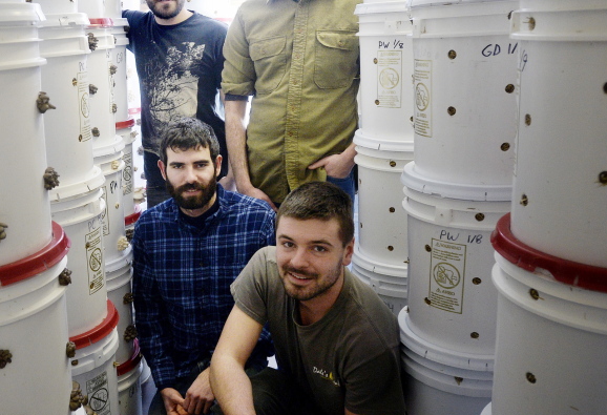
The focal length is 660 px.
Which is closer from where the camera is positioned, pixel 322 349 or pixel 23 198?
pixel 23 198

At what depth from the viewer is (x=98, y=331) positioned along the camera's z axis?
6.56 ft

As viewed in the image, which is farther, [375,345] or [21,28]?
[375,345]

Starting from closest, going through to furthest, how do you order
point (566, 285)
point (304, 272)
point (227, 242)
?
point (566, 285) → point (304, 272) → point (227, 242)

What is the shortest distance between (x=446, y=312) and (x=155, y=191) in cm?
181

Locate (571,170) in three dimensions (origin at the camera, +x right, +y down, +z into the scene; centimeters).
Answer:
(44, -6, 116)

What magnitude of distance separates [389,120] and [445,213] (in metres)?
0.72

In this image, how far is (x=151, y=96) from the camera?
3.02 meters

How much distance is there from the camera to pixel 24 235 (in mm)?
1390

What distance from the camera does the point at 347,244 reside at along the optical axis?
1904mm

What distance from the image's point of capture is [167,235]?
2.38 m

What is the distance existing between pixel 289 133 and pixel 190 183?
63cm

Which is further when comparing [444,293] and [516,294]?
[444,293]

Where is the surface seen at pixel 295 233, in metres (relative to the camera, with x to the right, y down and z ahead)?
(-0.02, 0.07, 1.82)

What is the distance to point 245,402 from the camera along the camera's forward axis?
187cm

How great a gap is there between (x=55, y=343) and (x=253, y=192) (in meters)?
1.45

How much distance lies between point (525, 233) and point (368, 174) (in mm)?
1227

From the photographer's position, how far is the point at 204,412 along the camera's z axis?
2.21m

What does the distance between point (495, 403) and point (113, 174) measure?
5.18 feet

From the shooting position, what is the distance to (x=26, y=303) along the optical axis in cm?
140

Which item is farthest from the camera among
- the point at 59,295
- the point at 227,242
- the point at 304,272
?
the point at 227,242

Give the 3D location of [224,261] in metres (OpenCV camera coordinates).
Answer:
(-0.29, 0.19, 2.37)

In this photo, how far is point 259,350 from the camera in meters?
2.39
